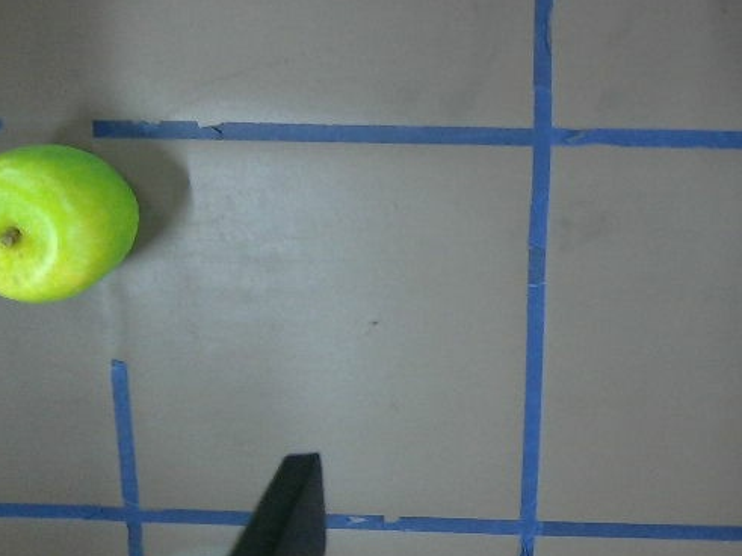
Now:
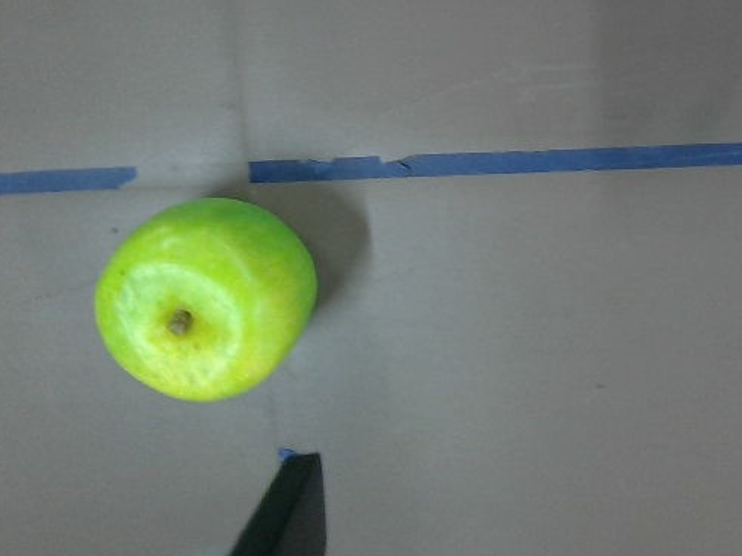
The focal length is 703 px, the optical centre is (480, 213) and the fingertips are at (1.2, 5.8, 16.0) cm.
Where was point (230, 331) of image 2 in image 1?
[47, 245]
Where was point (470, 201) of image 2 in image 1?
[270, 163]
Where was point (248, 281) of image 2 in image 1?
[63, 206]
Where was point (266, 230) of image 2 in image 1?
[85, 169]
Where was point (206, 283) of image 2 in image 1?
[29, 205]
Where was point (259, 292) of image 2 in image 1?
[72, 215]
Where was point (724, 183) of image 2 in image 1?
[476, 159]
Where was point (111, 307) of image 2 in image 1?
out of view
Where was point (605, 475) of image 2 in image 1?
[380, 398]
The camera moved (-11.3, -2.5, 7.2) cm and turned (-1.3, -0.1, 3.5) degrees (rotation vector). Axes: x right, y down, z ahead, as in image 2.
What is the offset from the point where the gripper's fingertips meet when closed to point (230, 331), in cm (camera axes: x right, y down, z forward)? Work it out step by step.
Match in image 1: (47, 245)
Lens distortion: small
Corrected for the turn = (47, 245) rotated by (1.3, 0.1, -3.5) degrees = (51, 255)
Parallax in x = 51 - 230 = -179 px
Pixels from centre = 51 - 480 = -429 px
Depth = (focal length × move right - pixels from centre × move ahead) / parallax = (703 × (-11.3) - (-429) × 7.2) / (-179) = (-7943.9 - (-3088.8)) / (-179) = -4855.1 / (-179) = 27.1 cm
Right of the camera = (x - centre x) × depth / focal length = (230 - 480) × 27.1 / 703 = -9.6 cm
Down from the camera = (y - centre y) × depth / focal length = (331 - 213) × 27.1 / 703 = 4.5 cm
From the fingertips = (right, down, depth) - fingertips = (-9.6, 4.5, 27.1) - (1.2, 5.8, 16.0) = (-10.8, -1.3, 11.1) cm
Would closing now pinch that exact spot? no
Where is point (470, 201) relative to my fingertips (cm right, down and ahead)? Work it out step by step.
Match in image 1: (270, 163)
Lens distortion: small
Corrected for the turn = (270, 163) rotated by (1.3, 0.1, -3.5) degrees = (268, 160)
Parallax in x = 268 - 470 = -202 px
Pixels from centre = 268 - 480 = -212 px
Depth = (focal length × move right - pixels from centre × move ahead) / parallax = (703 × (-11.3) - (-212) × 7.2) / (-202) = (-7943.9 - (-1526.4)) / (-202) = -6417.5 / (-202) = 31.8 cm
Right of the camera = (x - centre x) × depth / focal length = (470 - 480) × 31.8 / 703 = -0.5 cm
Down from the camera = (y - centre y) × depth / focal length = (201 - 213) × 31.8 / 703 = -0.5 cm
From the fingertips = (right, down, depth) - fingertips = (-0.5, -0.5, 31.8) - (1.2, 5.8, 16.0) = (-1.7, -6.3, 15.8) cm
Would closing now pinch that exact spot? no
